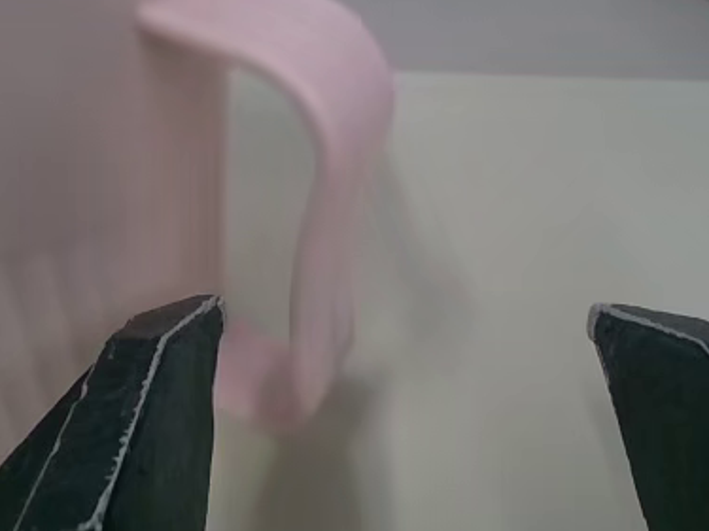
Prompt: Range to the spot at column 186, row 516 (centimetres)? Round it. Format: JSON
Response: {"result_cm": 8}

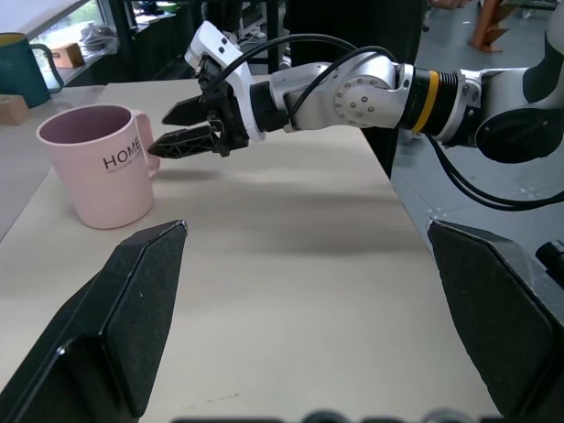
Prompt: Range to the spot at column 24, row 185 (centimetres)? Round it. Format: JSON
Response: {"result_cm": 43}

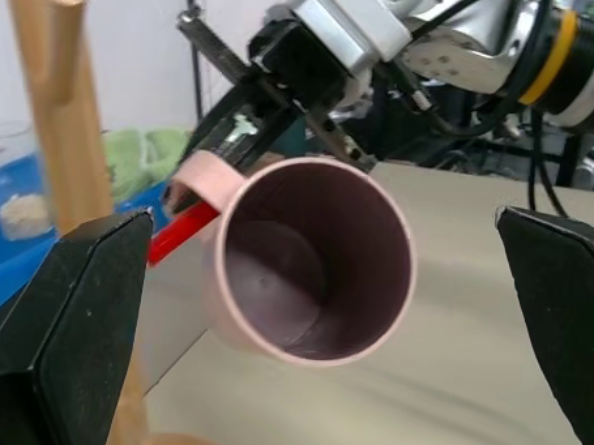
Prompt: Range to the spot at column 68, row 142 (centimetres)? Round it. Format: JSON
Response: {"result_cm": 19}

